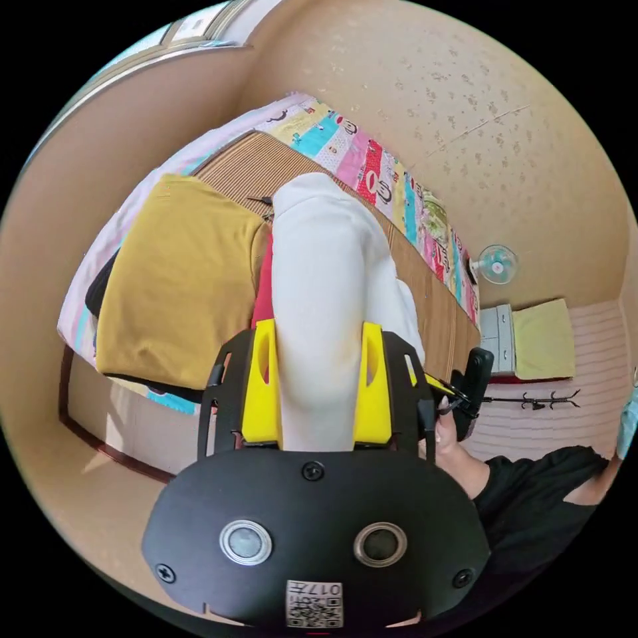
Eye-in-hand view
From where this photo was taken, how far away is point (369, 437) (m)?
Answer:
0.062 m.
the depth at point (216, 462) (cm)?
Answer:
4.5 cm.
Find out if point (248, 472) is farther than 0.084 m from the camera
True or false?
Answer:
False.
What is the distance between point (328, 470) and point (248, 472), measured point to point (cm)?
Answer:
2.4 cm.
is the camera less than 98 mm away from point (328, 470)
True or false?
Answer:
True.
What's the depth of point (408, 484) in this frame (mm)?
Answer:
41 mm.
